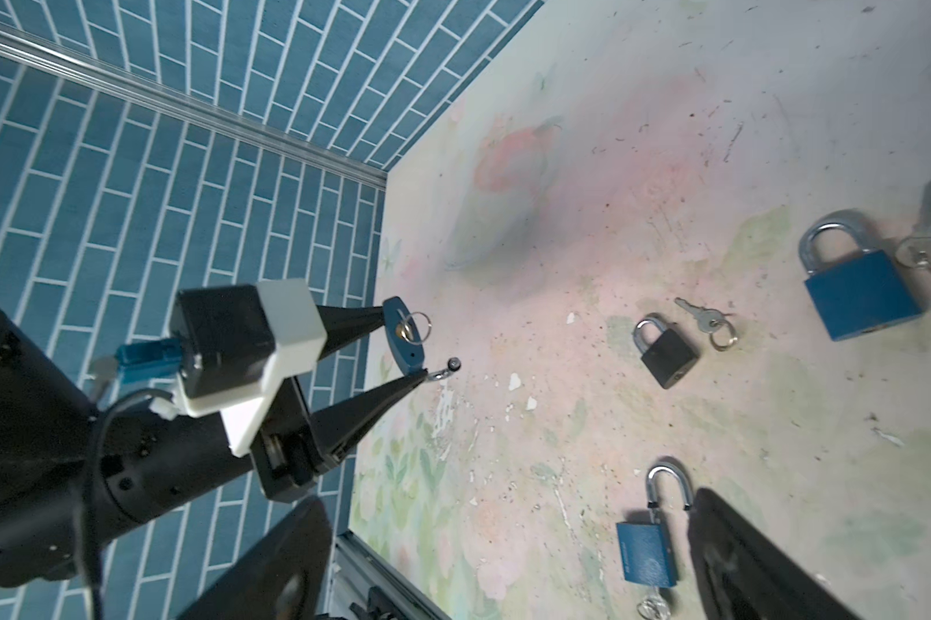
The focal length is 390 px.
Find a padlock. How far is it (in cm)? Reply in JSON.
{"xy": [860, 296], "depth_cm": 20.5}
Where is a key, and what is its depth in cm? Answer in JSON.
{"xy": [926, 248], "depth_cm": 19.8}
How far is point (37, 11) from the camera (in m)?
0.573
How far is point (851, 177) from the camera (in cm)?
22.9
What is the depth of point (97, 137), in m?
0.656
